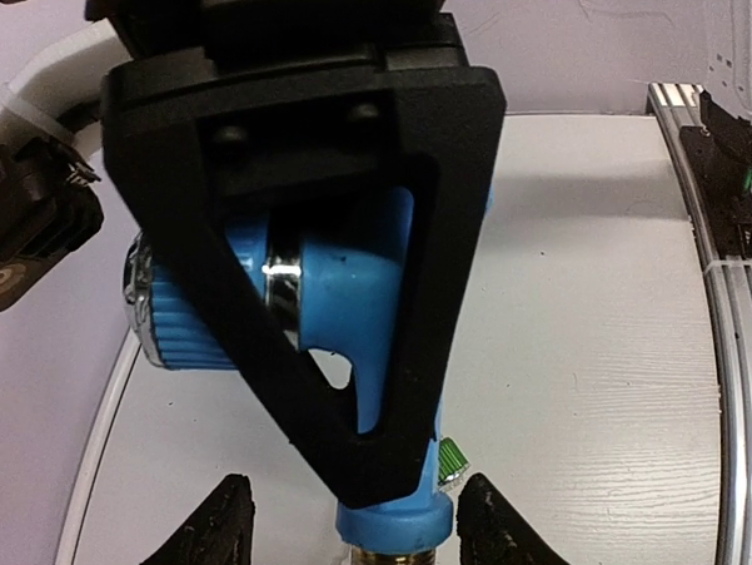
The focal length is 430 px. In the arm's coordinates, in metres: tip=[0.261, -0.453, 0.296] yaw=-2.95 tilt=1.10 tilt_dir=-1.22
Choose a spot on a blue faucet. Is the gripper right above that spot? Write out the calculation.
Blue faucet: pixel (335, 290)
Going straight down, the gripper lands at: (361, 491)
Error right in the picture: about 0.010 m, after correcting for the viewing angle (in raw pixels, the point is left of the landing spot)
Error up in the picture: about 0.028 m
Picture right, in the arm's axes = (cos(yaw), sin(yaw)) = (cos(-2.95), sin(-2.95)) = (-0.982, -0.190)
Picture up, in the arm's axes = (-sin(yaw), cos(yaw)) = (0.190, -0.982)
Move = error right * picture right + error up * picture up = 0.010 * (-0.982, -0.190) + 0.028 * (0.190, -0.982) = (-0.005, -0.029) m
Target = tip + move = (0.261, -0.453) + (-0.005, -0.029) = (0.256, -0.482) m
Distance to move = sqrt((-0.005)^2 + (-0.029)^2) = 0.029 m
Lined up (within 0.02 m)? 0.029 >= 0.02, so no
